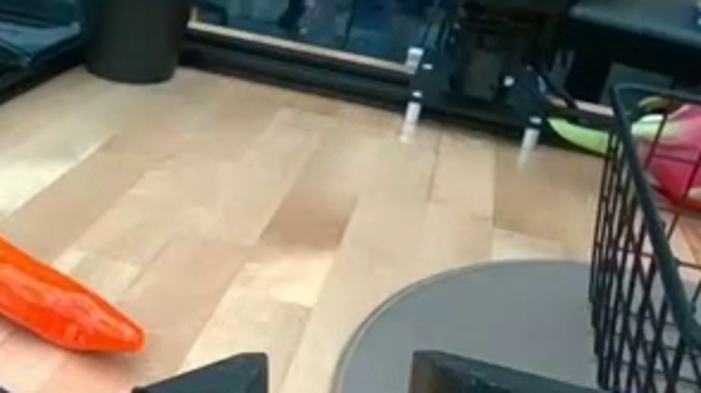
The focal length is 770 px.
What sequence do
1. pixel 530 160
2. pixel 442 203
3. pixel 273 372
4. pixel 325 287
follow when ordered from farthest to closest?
pixel 530 160
pixel 442 203
pixel 325 287
pixel 273 372

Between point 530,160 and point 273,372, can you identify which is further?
point 530,160

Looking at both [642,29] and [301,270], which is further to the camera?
[642,29]

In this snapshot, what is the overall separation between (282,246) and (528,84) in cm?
38.9

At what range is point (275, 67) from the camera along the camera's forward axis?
78.0 centimetres

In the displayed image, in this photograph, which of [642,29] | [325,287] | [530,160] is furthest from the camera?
[642,29]

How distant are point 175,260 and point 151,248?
18 mm

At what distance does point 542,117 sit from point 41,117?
17.44 inches

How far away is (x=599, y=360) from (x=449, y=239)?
144mm

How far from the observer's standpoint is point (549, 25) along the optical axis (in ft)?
2.31

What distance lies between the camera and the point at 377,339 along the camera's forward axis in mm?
404

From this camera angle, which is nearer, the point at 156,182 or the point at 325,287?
the point at 325,287

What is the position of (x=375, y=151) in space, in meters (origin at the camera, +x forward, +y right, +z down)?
(0.655, 0.019, -0.037)

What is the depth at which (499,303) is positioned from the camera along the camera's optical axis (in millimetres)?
459

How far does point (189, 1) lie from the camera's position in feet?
2.38

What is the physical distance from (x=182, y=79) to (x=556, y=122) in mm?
355

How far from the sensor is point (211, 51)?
788 mm

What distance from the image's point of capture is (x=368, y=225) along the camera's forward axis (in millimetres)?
526

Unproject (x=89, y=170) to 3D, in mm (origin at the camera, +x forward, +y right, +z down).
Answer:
(528, -184, -19)

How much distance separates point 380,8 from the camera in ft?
8.16

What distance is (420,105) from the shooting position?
0.74m

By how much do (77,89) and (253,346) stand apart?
39.8 cm

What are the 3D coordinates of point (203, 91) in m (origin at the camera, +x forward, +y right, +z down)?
(0.730, -0.140, -0.098)
